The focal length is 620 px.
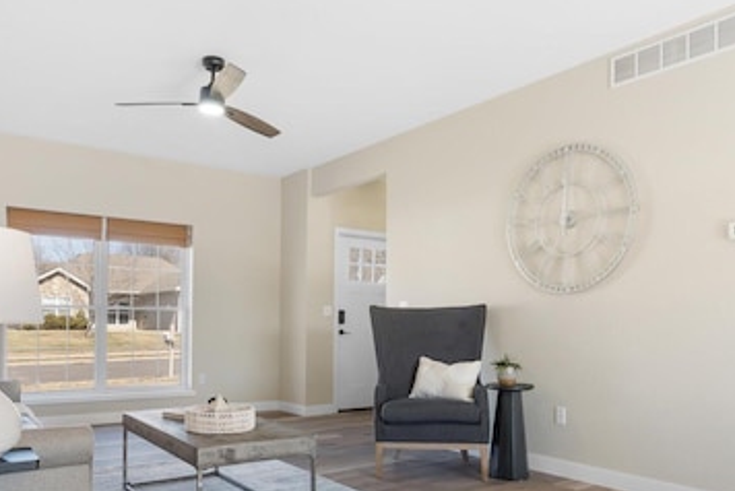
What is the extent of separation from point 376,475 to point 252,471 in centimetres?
81

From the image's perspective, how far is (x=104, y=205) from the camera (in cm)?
600

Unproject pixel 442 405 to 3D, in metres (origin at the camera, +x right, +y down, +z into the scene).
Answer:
(0.48, 1.03, 3.93)

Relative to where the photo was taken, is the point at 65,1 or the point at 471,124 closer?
the point at 65,1

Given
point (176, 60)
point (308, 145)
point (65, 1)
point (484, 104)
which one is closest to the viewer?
point (65, 1)

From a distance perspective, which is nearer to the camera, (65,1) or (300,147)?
(65,1)

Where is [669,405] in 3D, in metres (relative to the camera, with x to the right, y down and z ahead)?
(1.69, 0.91, 3.50)

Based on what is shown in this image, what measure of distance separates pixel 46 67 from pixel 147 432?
2.58 m

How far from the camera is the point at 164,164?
640 cm

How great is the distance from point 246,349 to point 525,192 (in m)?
3.68

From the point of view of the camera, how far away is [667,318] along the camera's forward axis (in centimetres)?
356

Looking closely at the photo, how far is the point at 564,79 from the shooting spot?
4268 millimetres

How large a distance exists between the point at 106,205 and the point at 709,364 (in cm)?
520

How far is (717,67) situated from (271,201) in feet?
15.4

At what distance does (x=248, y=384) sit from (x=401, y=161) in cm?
300

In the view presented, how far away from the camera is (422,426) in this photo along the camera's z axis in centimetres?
391

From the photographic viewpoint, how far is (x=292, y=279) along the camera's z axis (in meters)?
6.91

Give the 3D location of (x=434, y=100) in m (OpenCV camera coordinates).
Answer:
(0.49, -1.06, 4.82)

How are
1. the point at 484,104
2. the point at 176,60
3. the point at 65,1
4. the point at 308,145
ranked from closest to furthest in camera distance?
1. the point at 65,1
2. the point at 176,60
3. the point at 484,104
4. the point at 308,145

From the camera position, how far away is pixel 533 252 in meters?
4.32

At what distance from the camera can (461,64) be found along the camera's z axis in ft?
13.8

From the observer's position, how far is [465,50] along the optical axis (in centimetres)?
400

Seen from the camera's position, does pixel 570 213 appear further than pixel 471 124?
No
